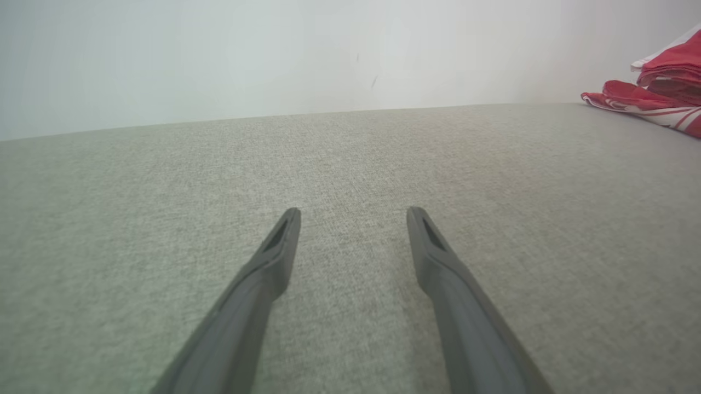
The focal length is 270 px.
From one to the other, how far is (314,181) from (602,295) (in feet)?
0.456

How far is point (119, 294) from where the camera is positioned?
0.091 meters

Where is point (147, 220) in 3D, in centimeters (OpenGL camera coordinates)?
(-9.4, -0.6, -11.9)

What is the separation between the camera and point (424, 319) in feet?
0.294

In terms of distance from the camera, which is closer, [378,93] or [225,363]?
[225,363]

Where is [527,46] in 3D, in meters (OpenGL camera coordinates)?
(0.355, 0.327, -0.516)

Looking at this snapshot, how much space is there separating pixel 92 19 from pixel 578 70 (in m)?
0.900

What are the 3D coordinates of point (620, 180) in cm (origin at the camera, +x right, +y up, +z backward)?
(19.0, 2.0, -17.9)

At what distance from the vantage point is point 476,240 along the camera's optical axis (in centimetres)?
11.9

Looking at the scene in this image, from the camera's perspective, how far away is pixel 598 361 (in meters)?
0.082

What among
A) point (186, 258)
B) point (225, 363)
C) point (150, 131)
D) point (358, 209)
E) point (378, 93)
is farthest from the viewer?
point (378, 93)

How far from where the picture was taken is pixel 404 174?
16.2cm

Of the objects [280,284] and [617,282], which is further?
[617,282]

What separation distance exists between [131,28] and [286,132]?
0.293m

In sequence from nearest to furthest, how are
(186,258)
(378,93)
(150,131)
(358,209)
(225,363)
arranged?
(225,363)
(186,258)
(358,209)
(150,131)
(378,93)

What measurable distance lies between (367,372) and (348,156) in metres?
0.133

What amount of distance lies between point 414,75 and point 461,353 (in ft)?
1.649

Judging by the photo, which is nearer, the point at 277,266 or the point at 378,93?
the point at 277,266

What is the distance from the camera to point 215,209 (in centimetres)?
12.6

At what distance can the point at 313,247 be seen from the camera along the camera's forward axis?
111mm

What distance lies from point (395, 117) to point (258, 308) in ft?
0.791

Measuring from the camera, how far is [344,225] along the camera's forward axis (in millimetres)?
122

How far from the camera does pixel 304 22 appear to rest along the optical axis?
1.222ft
